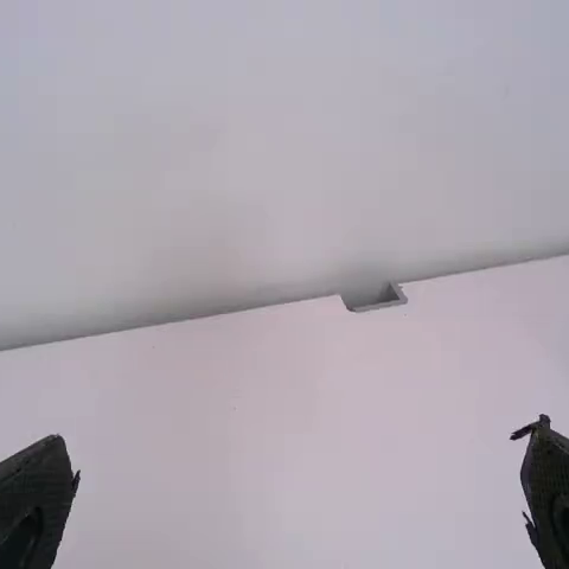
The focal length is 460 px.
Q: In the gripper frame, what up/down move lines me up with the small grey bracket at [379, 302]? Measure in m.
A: down by 0.172
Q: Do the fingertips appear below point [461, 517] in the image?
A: no
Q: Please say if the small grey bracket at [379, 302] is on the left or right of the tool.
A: right
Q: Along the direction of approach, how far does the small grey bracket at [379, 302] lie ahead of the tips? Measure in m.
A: 0.394
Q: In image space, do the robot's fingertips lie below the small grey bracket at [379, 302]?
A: yes
